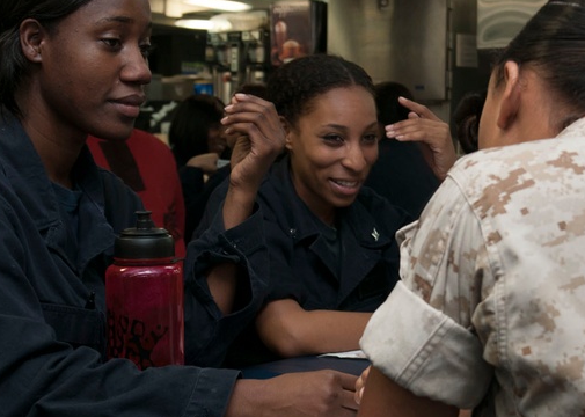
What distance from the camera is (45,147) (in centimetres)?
205

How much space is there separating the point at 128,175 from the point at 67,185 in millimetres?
2105

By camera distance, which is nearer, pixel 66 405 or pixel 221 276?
pixel 66 405

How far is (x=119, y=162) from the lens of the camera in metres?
4.22

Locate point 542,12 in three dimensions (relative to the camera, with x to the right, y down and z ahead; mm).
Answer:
(350, -275, 1476)

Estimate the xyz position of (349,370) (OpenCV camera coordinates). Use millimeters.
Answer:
(121, 345, 2286)

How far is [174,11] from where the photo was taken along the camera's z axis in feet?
44.1

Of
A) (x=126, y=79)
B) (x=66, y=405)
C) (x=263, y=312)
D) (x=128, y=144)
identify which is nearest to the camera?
(x=66, y=405)

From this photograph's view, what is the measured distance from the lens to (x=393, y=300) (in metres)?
1.27

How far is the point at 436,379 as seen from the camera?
123cm

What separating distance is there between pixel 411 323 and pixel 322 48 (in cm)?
836

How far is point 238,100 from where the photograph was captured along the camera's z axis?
2747 mm

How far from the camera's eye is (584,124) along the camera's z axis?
4.38 ft

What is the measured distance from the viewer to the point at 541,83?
1435 millimetres

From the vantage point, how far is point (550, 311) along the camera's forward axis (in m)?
1.17

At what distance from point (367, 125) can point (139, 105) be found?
114 cm

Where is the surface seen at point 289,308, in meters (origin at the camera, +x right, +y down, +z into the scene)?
(-0.01, 0.24, 2.59)

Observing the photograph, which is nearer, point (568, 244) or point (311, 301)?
point (568, 244)

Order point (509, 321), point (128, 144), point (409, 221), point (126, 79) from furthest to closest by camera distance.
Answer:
point (128, 144)
point (409, 221)
point (126, 79)
point (509, 321)

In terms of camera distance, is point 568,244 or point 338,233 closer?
point 568,244

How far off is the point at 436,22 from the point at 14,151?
681cm

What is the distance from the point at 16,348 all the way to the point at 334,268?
4.47ft

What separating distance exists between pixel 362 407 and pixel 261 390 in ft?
1.44
